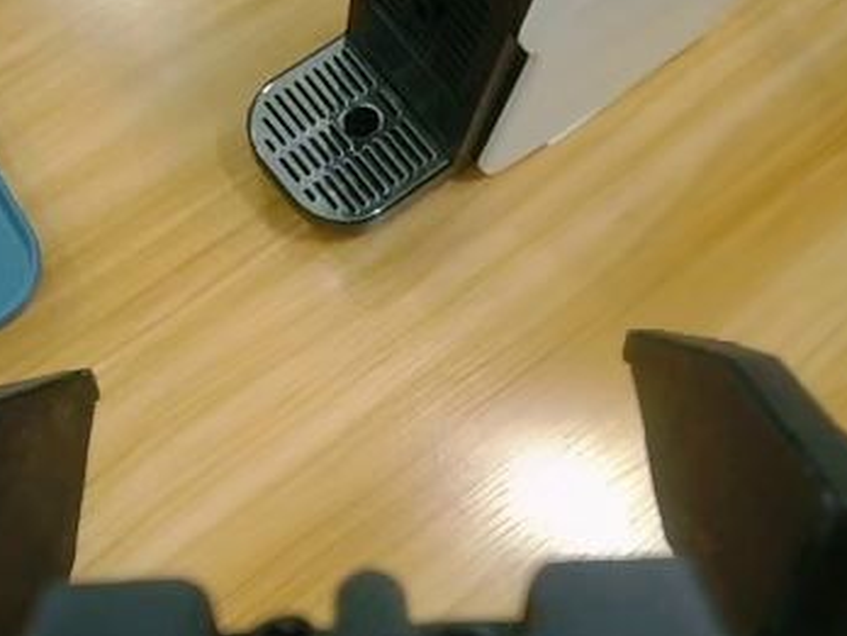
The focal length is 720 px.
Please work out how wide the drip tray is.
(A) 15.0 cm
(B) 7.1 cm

B

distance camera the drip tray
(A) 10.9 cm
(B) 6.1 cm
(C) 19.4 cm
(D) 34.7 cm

D

